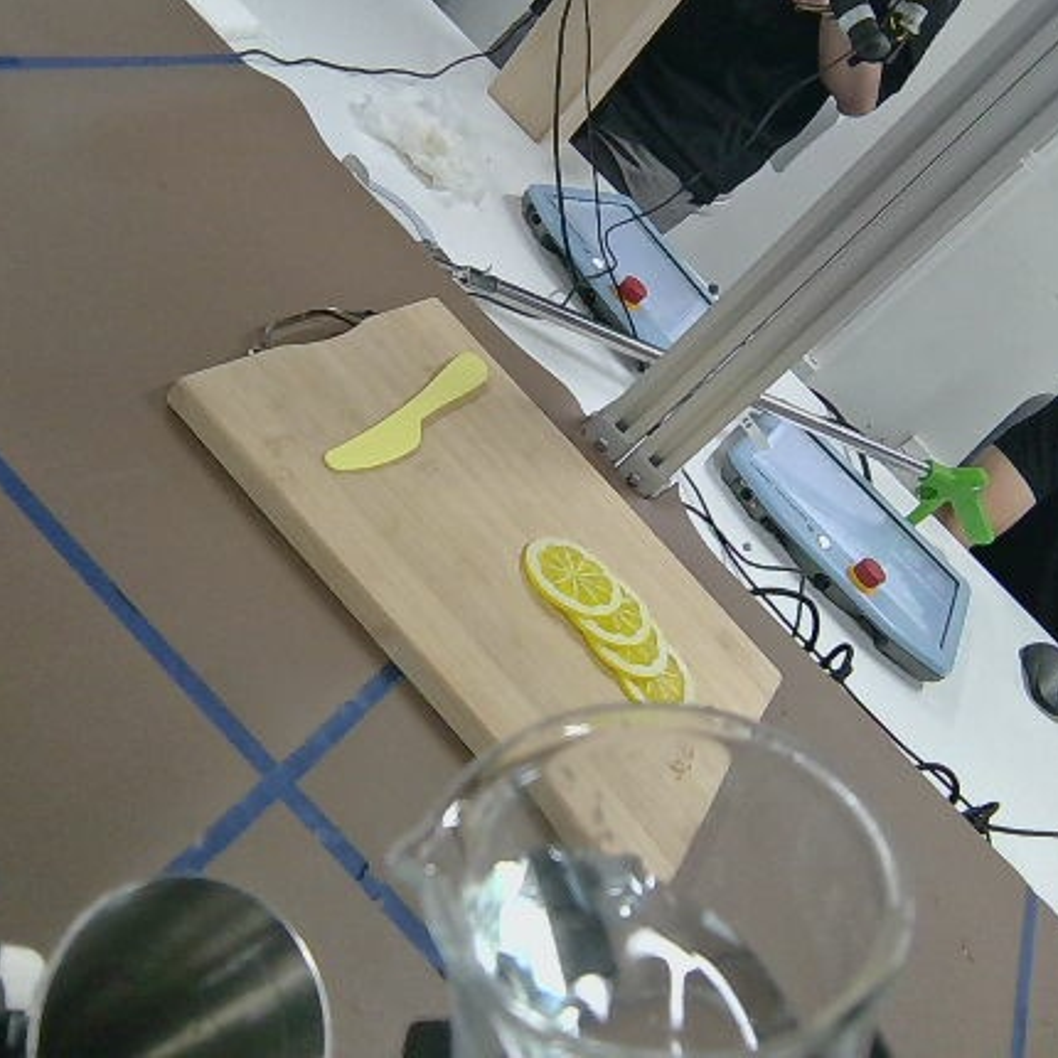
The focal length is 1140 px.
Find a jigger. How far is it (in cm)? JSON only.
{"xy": [185, 978], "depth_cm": 18.9}
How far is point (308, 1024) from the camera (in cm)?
18.9
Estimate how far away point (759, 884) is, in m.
0.159
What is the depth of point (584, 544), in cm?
66.3
